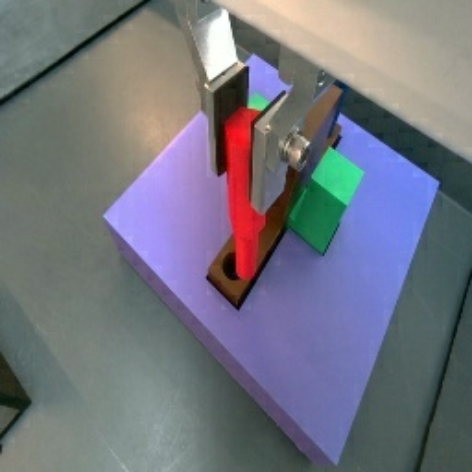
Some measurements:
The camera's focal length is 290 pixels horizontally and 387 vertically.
[INFO] real distance the thick lavender slab located at [305, 343] to the green block located at [318, 211] (cm): 7.6
[INFO] the green block located at [318, 211] grip opening (cm): 2.9
[INFO] the thick lavender slab located at [305, 343] z distance from camera (cm): 21.6
